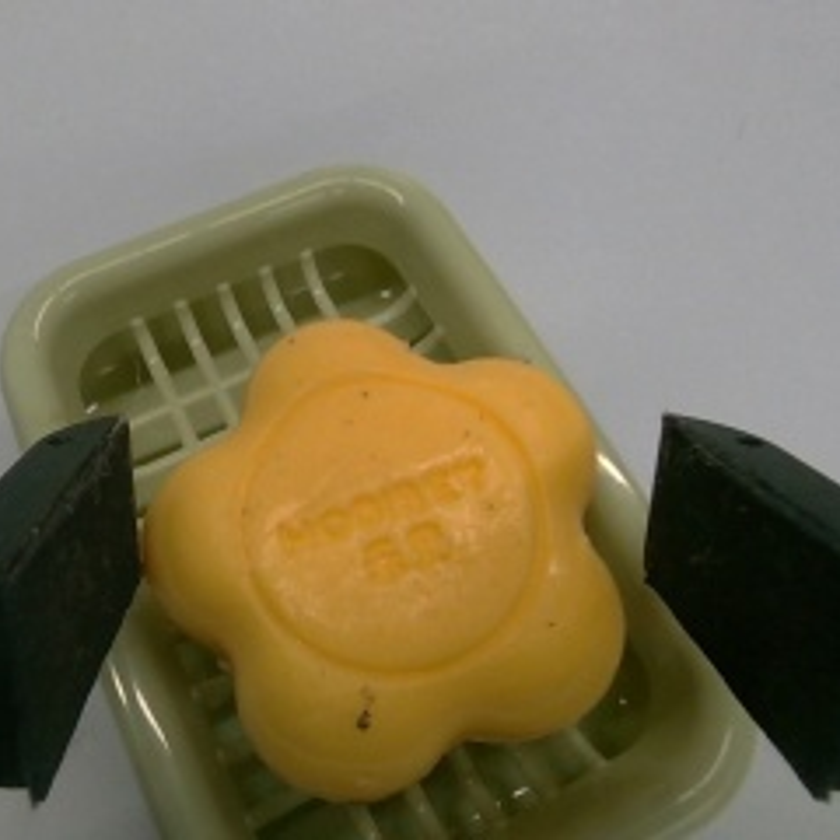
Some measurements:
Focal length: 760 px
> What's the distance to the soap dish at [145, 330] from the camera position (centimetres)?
Roughly 14.3 centimetres.
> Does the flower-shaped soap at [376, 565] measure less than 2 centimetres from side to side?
No.
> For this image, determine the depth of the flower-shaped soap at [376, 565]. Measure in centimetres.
Roughly 7.8 centimetres.
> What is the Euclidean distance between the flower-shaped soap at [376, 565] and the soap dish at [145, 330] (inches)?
Roughly 3.2 inches.
